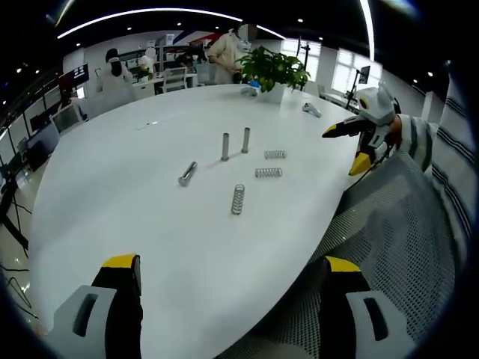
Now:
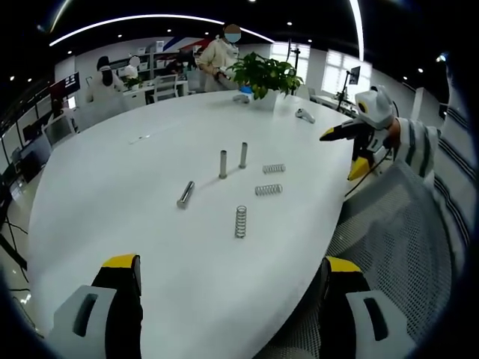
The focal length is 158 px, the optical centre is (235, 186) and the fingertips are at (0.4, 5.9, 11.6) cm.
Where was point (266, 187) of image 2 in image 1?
[266, 170]
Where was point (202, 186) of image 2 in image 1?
[204, 167]
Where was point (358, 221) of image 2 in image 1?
[357, 211]
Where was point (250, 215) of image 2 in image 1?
[247, 195]
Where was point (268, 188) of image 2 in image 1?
[268, 171]
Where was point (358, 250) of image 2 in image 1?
[357, 239]
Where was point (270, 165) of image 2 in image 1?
[272, 151]
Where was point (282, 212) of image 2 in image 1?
[281, 194]
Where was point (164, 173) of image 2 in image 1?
[168, 155]
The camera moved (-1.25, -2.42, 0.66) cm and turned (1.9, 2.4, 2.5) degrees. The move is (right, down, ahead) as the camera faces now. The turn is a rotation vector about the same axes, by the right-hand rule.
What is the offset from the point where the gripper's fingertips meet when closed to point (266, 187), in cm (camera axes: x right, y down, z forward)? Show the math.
Match in image 1: (266, 170)
Lens distortion: small
Corrected for the turn = (266, 170) rotated by (-1.9, -2.4, -2.5) degrees = (258, 174)
Parallax in y = 174 - 187 = -13 px
Pixels from centre = 174 - 186 = -12 px
Depth = (focal length · move down - pixels from centre · move ahead) / parallax = (158 · (-2.42) - (-12) · 0.66) / (-13) = (-382.36 - (-7.92)) / (-13) = -374.44 / (-13) = 28.8 cm
Right of the camera ≈ 5.8 cm
Down from the camera ≈ 0.2 cm
From the fingertips = (right, down, depth) - fingertips = (5.8, 0.2, 28.8) - (0.4, 5.9, 11.6) = (5.4, -5.7, 17.2) cm
Between the fingers? no
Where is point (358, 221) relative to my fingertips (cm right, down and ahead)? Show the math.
Match in image 1: (357, 211)
Lens distortion: too large to triangulate
Depth by eye ≈ 23.7 cm
Right of the camera ≈ 24.1 cm
Down from the camera ≈ 7.0 cm
From the fingertips = (right, down, depth) - fingertips = (24.1, 7.0, 23.7) - (0.4, 5.9, 11.6) = (23.7, 1.1, 12.1) cm
Between the fingers? no
